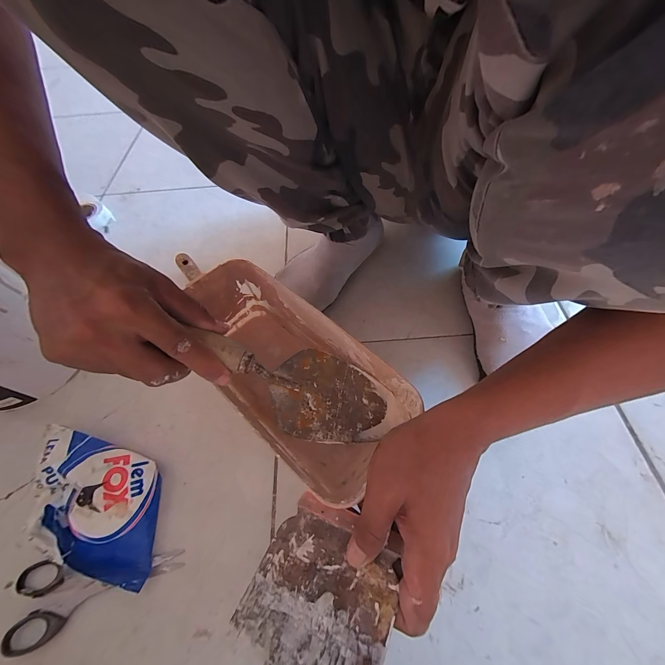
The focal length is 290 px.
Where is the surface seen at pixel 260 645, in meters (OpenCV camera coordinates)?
(-0.047, 0.205, 0.190)

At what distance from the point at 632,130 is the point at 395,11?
218 millimetres

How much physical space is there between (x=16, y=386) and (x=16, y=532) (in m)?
0.164

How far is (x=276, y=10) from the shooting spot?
159mm

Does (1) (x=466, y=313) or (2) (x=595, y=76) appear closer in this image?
(2) (x=595, y=76)

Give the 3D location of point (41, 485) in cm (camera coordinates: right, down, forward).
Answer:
(-30.0, 15.8, 30.0)

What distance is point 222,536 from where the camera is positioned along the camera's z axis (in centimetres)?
29.8

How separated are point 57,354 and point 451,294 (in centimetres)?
44.6

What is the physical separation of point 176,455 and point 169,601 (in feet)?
0.423

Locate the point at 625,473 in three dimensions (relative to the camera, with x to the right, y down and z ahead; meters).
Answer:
(0.310, 0.149, 0.307)

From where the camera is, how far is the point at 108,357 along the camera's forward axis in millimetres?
195

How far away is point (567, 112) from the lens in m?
0.077

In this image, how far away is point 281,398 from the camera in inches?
10.68

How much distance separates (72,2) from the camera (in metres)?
0.128

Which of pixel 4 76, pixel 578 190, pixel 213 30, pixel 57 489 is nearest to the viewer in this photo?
pixel 578 190

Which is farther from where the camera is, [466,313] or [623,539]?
[466,313]

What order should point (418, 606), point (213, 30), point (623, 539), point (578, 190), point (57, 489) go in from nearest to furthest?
point (578, 190)
point (213, 30)
point (418, 606)
point (623, 539)
point (57, 489)

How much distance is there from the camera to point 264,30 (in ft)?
0.533

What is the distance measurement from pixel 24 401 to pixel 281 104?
1.546ft

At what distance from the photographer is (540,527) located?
11.28 inches

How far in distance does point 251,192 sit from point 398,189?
162mm

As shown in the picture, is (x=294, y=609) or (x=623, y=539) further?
(x=623, y=539)

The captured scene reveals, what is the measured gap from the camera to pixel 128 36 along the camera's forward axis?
0.143 meters
